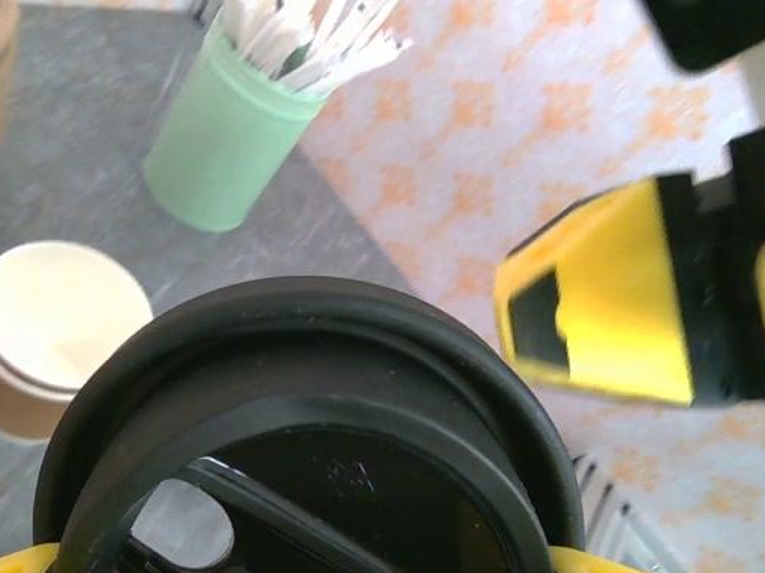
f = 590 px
Were the photo printed and hung upside down on a wall, which of the cup seen at (234, 123) or the lid seen at (57, 303) would be seen nearer the ceiling? Answer: the lid
After a horizontal flip of the picture, would the lid seen at (57, 303) sit further to the left or right than the cup seen at (234, 123)? Answer: right
Suppose the image is rotated 180 degrees. Which of the cup seen at (234, 123) or the lid seen at (57, 303) would end up nearer the top edge? Answer: the lid
Suppose both were swapped for identical balls at the same spots. Which ball would appear tinier, the lid seen at (57, 303) or the cup seen at (234, 123)? Answer: the cup
